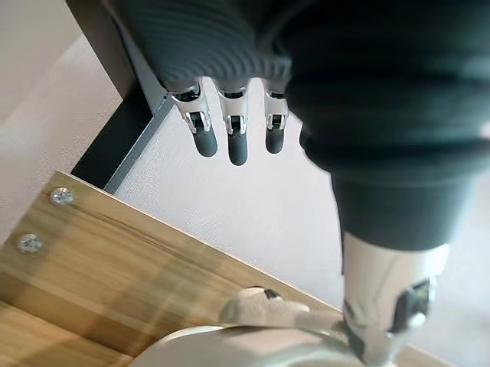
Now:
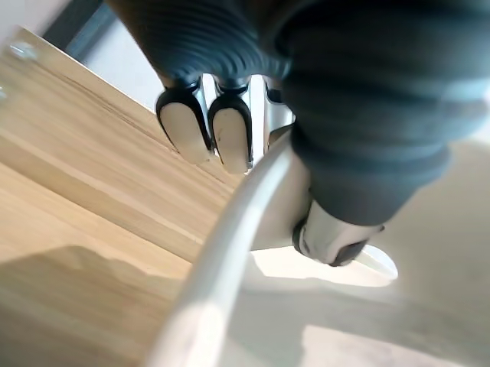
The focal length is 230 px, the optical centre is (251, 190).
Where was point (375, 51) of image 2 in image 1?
on the gripper
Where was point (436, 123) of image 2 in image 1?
moved
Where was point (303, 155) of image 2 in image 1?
on the gripper
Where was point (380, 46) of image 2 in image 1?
on the gripper
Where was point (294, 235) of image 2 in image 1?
on the gripper
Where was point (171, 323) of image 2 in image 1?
out of view
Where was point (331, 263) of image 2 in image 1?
on the gripper
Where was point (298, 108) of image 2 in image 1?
on the gripper
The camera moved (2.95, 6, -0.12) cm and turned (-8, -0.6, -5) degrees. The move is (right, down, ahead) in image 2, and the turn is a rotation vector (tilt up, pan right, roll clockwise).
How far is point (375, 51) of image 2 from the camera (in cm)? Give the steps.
In image 1: it moves with the camera, so can't triangulate
Depth by eye ~ 4.8 cm
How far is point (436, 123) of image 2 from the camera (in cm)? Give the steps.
In image 1: it moved, so can't triangulate
Depth by eye ~ 5.4 cm
